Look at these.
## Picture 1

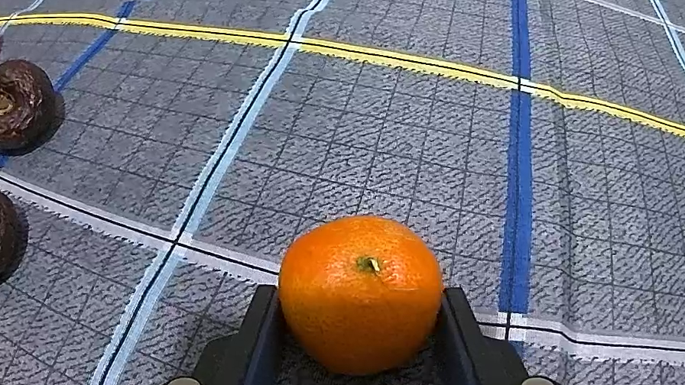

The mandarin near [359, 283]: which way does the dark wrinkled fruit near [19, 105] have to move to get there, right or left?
right
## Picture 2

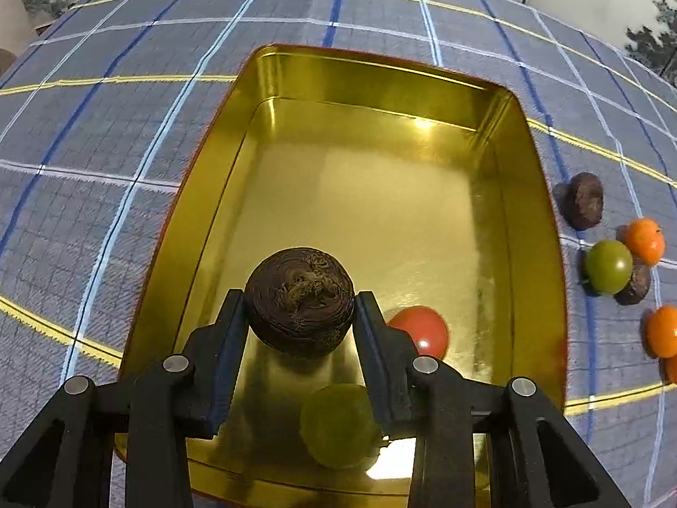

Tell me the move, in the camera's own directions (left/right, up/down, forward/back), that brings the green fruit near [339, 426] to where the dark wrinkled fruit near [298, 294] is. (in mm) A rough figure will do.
left by 15mm, then up by 55mm, then back by 3mm
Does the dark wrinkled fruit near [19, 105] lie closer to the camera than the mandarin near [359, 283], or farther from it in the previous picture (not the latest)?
farther
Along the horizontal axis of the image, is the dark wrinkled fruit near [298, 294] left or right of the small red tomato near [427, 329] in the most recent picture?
left
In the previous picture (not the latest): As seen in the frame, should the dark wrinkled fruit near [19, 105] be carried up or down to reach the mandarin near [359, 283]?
down
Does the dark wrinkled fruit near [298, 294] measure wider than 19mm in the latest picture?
yes
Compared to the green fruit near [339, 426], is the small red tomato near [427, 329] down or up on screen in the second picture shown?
up
